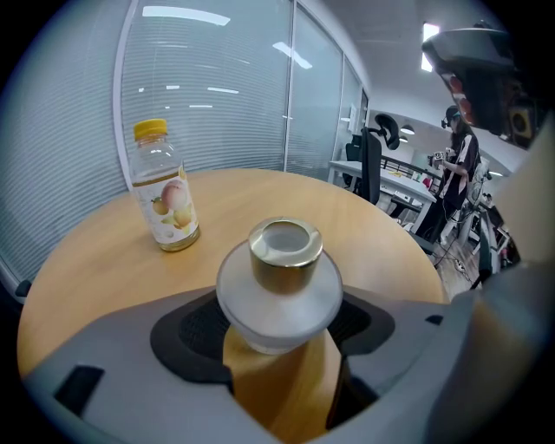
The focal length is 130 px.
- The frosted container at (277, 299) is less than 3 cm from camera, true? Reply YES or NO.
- NO
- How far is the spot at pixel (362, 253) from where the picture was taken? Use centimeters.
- 17.7 cm
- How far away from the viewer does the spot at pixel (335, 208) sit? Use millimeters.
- 304 mm
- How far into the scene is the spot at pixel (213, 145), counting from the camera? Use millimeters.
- 645 mm
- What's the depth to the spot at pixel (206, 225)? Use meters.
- 0.217 m
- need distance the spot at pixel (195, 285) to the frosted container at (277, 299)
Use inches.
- 4.7 in
